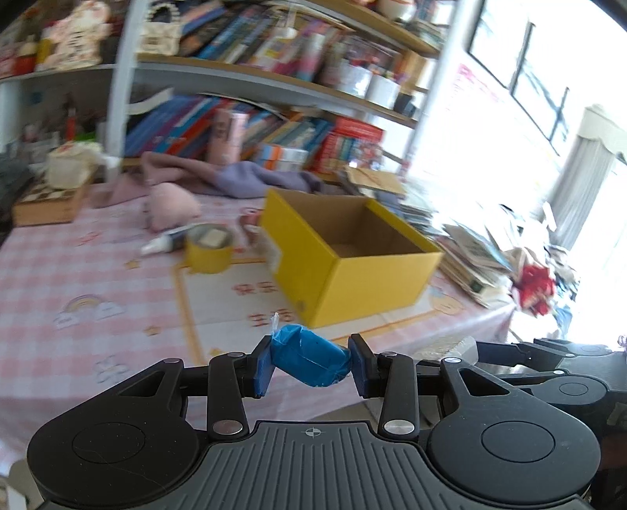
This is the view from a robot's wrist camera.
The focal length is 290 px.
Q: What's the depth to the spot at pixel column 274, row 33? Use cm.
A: 55.2 centimetres
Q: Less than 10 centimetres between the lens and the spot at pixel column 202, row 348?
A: no
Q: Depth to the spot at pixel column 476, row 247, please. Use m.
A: 0.684 metres
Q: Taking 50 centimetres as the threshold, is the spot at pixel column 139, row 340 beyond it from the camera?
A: no
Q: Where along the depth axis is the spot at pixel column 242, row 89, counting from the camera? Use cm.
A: 78.5 centimetres
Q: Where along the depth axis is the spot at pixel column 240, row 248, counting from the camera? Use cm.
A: 51.5 centimetres
